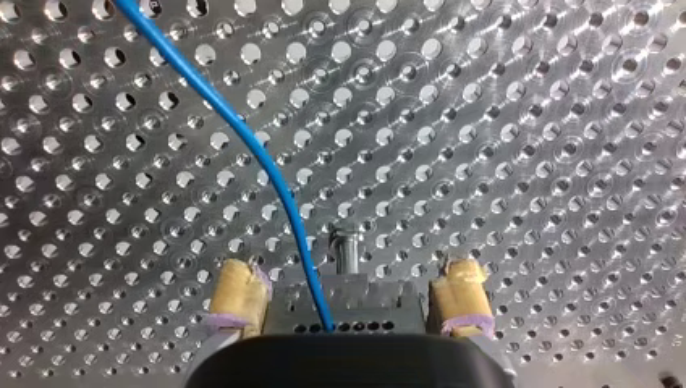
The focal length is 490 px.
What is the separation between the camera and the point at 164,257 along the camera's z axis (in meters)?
0.27

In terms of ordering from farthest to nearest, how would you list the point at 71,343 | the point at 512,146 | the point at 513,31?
1. the point at 71,343
2. the point at 512,146
3. the point at 513,31

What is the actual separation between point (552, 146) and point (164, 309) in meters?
0.23

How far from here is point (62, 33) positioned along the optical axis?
0.691 ft

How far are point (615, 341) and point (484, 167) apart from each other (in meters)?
0.15

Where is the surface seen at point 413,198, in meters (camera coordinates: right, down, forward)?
(0.035, -0.005, 0.251)

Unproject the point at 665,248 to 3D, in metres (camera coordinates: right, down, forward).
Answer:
(0.177, 0.022, 0.270)

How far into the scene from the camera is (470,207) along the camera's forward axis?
0.26m

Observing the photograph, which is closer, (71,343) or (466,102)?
(466,102)

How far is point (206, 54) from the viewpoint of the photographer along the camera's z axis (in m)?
0.22

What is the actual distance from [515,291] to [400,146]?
0.12 m

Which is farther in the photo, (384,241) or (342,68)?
(384,241)

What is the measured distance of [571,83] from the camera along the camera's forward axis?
225 millimetres

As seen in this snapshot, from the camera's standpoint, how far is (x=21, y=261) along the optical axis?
266mm

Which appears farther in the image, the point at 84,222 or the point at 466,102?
the point at 84,222

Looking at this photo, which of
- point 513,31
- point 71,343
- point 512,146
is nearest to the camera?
point 513,31

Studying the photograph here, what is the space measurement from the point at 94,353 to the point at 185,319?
2.54 inches

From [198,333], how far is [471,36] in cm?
22.2

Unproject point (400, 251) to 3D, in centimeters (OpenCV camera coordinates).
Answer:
(3.1, 2.4, 26.9)

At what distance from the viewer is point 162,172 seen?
0.24m

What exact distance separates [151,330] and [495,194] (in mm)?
213

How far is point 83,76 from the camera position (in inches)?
8.63

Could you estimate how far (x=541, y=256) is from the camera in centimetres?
27.0
